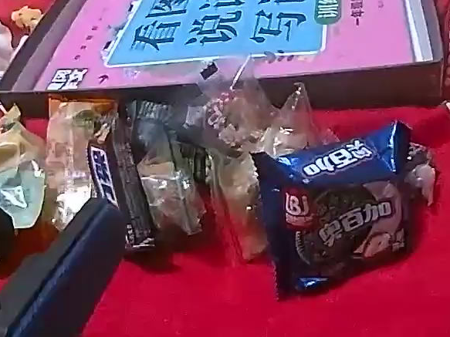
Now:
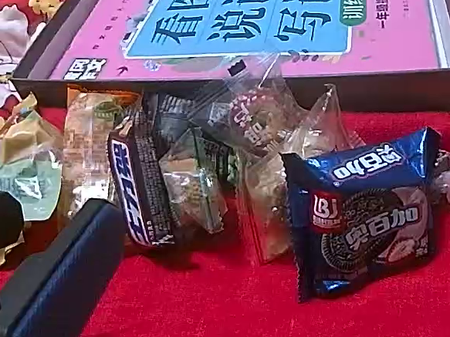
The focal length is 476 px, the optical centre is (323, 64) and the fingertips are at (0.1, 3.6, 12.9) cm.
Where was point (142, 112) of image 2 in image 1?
[118, 119]
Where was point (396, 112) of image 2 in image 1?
[370, 108]
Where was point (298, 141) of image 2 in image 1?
[269, 140]
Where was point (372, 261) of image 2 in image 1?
[348, 256]
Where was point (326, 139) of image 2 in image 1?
[298, 137]
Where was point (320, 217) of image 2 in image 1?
[292, 215]
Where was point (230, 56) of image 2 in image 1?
[207, 60]
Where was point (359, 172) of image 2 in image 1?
[329, 168]
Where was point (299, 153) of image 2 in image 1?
[269, 152]
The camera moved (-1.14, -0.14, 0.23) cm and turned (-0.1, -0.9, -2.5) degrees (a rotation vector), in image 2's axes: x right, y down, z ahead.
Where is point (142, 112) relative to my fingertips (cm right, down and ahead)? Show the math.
Match in image 1: (118, 119)
Lens distortion: too large to triangulate
Estimated depth ≈ 22.2 cm
Right of the camera ≈ -8.9 cm
Down from the camera ≈ 2.4 cm
Offset = (right, down, depth) − fingertips = (-8.9, 2.4, 22.2) − (0.1, 3.6, 12.9) = (-9.0, -1.2, 9.3) cm
Between the fingers? no
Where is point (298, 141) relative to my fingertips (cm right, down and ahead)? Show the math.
Match in image 1: (269, 140)
Lens distortion: small
Without the rotation = (269, 140) rotated by (0.1, 0.9, 2.5) degrees = (273, 137)
Shift in x = 273 − 298 = -25 px
Pixels from centre = 273 − 323 = -50 px
Depth = (focal length × move right − pixels from centre × move ahead) / shift = (476 × (-1.14) − (-50) × 0.23) / (-25) = (-542.64 − (-11.5)) / (-25) = -531.14 / (-25) = 21.2 cm
Right of the camera = (x − centre x) × depth / focal length = (298 − 323) × 21.2 / 476 = -1.1 cm
Down from the camera = (y − centre y) × depth / focal length = (141 − 64) × 21.2 / 476 = 3.4 cm
Offset = (right, down, depth) − fingertips = (-1.1, 3.4, 21.2) − (0.1, 3.6, 12.9) = (-1.2, -0.2, 8.3) cm
Between the fingers? no
